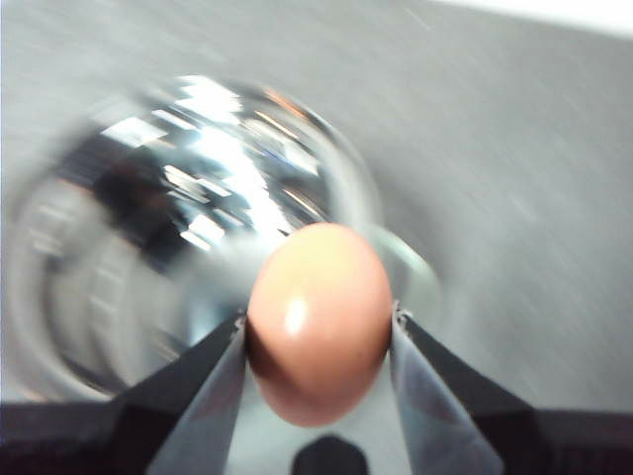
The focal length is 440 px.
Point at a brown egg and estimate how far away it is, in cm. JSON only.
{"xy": [319, 307], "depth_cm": 10.9}
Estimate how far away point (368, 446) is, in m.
0.317
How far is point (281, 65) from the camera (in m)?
0.530
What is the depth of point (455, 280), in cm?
36.8
